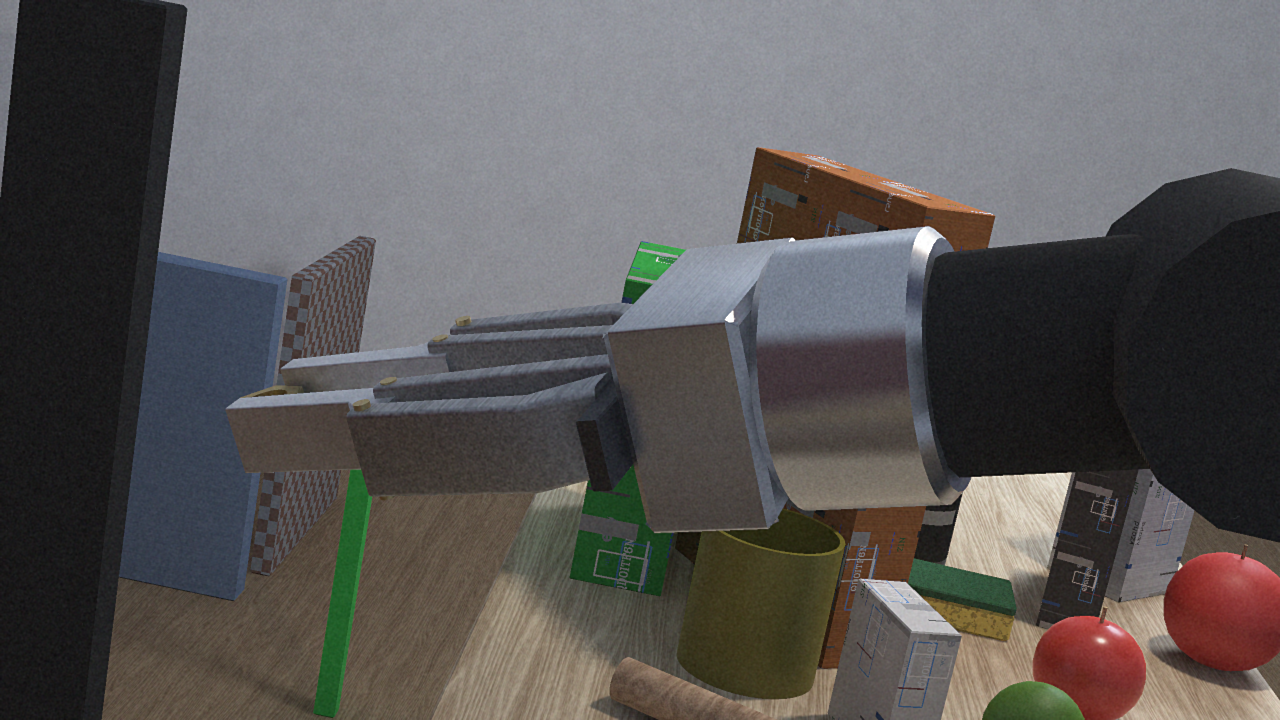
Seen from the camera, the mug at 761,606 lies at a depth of 926 millimetres.
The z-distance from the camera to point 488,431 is 406 millimetres.
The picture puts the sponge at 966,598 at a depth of 1097 millimetres.
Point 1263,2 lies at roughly 4817 millimetres from the camera.
